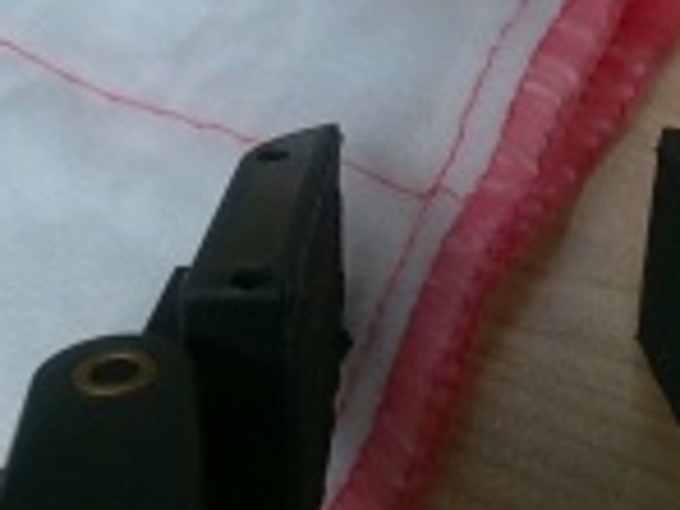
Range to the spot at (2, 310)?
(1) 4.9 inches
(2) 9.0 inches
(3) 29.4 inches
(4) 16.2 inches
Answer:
1
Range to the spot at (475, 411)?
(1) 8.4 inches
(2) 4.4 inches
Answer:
2
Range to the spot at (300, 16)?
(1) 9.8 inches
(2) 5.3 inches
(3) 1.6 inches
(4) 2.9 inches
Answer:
2
